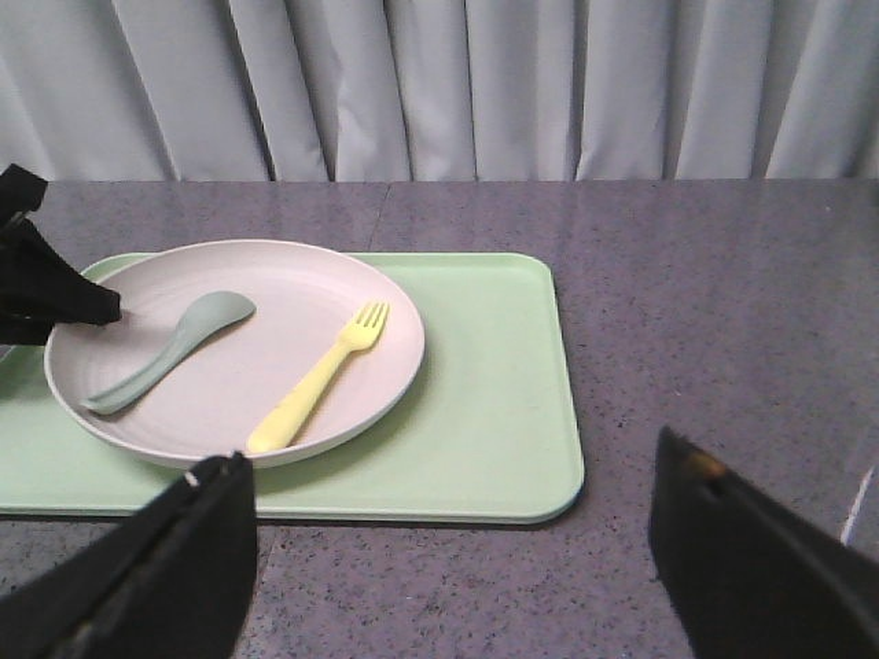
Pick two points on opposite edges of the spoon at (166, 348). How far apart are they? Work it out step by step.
True size ≈ 13.7 cm
Edge pixels: (87, 408), (239, 295)
Size in pixels = √((239 - 87)² + (408 - 295)²) = 189 px
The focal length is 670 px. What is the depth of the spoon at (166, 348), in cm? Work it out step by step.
Depth = focal length · true size / size in pixels = 670 · 13.7 / 189 = 48.6 cm
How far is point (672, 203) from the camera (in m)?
0.653
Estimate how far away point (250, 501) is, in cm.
11.5
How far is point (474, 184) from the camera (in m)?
0.710
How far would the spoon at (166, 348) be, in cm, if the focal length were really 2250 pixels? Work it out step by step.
Depth = focal length · true size / size in pixels = 2250 · 13.7 / 189 = 163.1 cm
